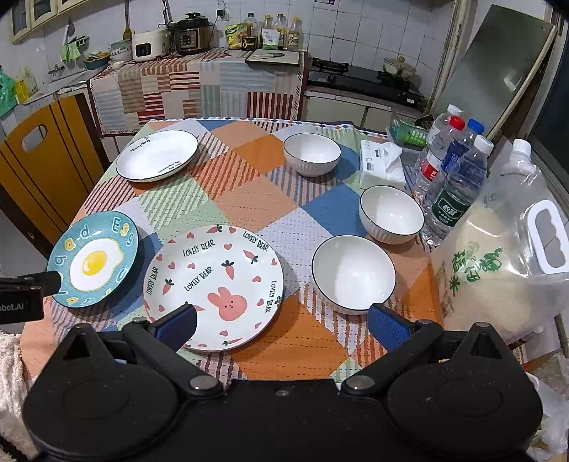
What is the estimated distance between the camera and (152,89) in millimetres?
1218

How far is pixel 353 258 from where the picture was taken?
390mm

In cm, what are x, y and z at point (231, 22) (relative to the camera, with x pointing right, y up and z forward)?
(-31.5, 143.5, 121.9)

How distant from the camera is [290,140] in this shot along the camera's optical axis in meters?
0.54

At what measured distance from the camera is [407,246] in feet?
1.47

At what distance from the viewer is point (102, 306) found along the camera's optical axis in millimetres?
342

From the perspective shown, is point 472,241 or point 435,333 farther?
point 472,241

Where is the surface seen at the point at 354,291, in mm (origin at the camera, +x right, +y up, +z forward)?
(110, -67, 381)

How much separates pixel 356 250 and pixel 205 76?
132.4 centimetres

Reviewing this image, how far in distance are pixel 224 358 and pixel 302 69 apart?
4.420 ft

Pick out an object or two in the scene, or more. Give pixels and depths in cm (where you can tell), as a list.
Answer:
- rice bag (498,263): 25.5 cm
- table (249,171): 55.1 cm
- water bottles (453,185)

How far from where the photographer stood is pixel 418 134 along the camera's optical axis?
0.53m

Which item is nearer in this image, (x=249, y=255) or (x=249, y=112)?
(x=249, y=255)

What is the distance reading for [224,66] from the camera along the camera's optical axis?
3.731 ft

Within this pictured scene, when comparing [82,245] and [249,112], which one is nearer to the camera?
[82,245]

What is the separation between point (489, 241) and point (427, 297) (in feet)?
0.48

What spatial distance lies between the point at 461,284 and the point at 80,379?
374 millimetres

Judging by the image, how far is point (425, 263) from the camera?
0.43 m
